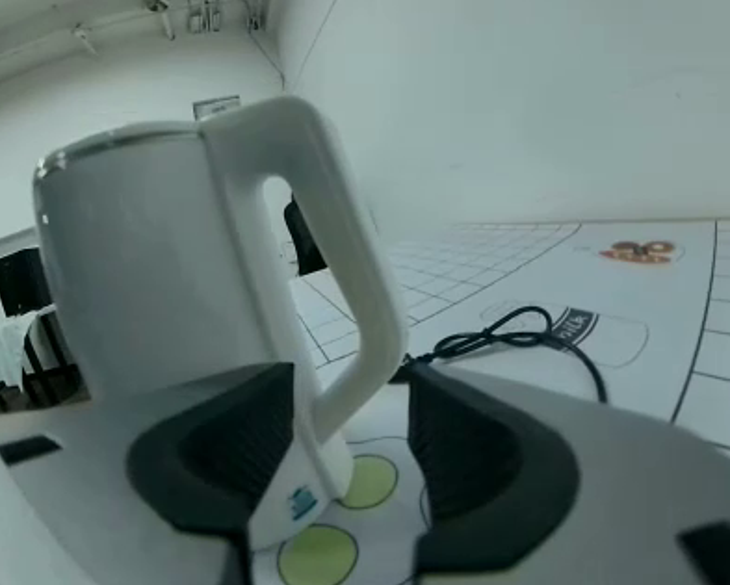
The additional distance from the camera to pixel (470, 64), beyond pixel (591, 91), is 218 mm.
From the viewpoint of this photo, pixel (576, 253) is 453 mm away.
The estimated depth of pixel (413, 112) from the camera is 982 mm.
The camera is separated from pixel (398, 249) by 862 mm.
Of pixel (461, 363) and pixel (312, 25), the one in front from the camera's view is pixel (461, 363).
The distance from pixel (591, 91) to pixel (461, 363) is 704 mm.
